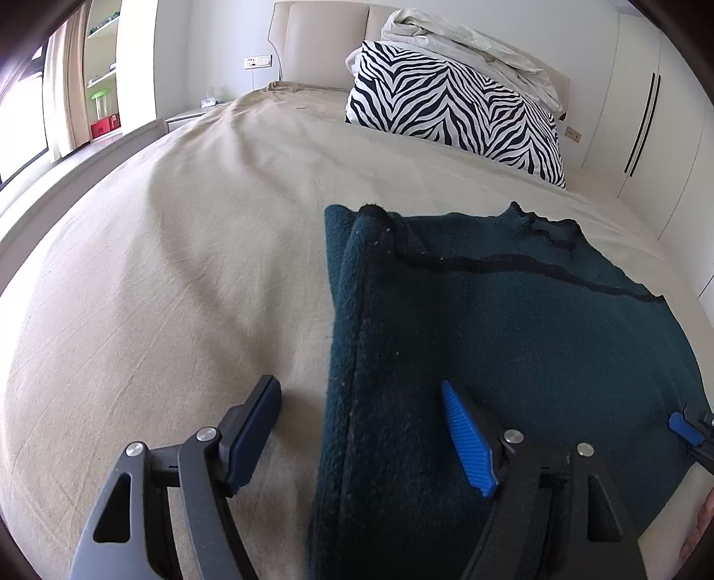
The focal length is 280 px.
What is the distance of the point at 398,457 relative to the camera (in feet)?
0.280

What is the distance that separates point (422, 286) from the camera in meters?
0.144

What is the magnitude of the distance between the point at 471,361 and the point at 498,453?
0.062 metres

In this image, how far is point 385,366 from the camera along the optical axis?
104 mm

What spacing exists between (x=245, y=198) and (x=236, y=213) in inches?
1.07

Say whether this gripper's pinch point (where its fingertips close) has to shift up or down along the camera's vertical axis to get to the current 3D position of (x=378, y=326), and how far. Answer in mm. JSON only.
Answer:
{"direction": "up", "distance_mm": 28}

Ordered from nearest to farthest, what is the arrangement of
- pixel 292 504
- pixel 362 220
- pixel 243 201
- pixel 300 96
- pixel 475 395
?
pixel 292 504 → pixel 475 395 → pixel 362 220 → pixel 243 201 → pixel 300 96

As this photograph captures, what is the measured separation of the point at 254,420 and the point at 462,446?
72mm

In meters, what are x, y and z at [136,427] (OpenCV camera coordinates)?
(-0.097, 0.051, 0.084)

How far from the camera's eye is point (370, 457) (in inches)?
3.26

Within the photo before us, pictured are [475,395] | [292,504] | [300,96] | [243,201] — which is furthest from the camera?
[300,96]

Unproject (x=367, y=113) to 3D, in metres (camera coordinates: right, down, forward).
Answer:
(0.022, -0.435, 0.492)

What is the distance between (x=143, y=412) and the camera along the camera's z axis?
3.50 inches

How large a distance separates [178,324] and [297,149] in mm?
296

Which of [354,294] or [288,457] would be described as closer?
[288,457]

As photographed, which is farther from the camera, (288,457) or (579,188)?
(579,188)

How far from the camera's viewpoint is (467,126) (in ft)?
1.583

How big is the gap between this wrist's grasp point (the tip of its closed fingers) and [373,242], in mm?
69

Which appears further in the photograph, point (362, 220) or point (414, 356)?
point (362, 220)

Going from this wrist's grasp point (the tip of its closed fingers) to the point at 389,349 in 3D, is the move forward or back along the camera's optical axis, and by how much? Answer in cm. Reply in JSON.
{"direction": "back", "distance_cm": 2.2}

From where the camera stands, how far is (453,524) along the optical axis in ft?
0.238

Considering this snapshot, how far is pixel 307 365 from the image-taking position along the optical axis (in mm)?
121

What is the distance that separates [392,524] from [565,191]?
750 millimetres

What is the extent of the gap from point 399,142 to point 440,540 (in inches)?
19.85

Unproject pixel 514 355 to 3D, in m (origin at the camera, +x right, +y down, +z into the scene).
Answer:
(0.083, 0.024, 0.127)

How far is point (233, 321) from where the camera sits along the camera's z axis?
130 mm

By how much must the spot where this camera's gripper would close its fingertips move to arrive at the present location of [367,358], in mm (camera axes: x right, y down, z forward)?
(4, -17, -29)
